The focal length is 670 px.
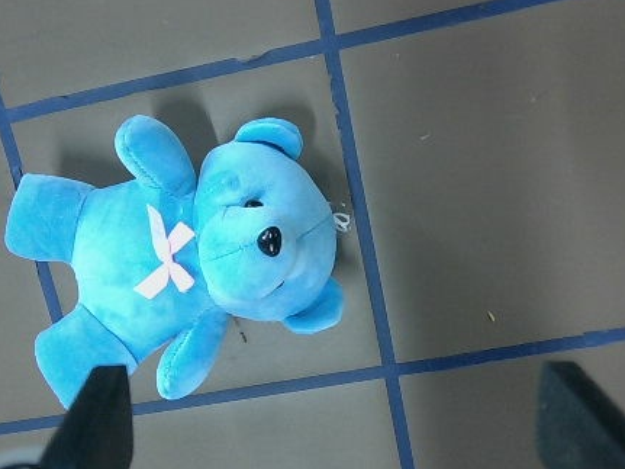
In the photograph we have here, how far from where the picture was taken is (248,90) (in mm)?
452

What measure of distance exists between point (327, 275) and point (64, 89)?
22.5cm

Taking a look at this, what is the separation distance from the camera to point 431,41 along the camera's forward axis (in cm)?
44.1

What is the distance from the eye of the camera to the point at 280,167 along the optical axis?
41.4 centimetres

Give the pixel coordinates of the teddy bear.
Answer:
[186,253]

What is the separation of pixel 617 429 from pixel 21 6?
46.0 centimetres

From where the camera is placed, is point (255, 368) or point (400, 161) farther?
point (255, 368)

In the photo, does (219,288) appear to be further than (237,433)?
No

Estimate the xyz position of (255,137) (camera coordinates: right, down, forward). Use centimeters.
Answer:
(-3.6, -6.2, 42.8)

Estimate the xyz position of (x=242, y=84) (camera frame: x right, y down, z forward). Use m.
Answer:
(-0.047, -0.102, 0.451)

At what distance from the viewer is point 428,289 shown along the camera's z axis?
1.548 feet

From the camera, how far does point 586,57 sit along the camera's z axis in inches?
17.30

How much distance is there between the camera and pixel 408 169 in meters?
0.46

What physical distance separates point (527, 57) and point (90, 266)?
312 mm

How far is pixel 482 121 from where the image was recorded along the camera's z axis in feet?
1.47

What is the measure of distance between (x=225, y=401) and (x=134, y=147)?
0.21 metres

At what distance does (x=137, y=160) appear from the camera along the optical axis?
1.298 feet

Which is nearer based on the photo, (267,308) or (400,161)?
(267,308)
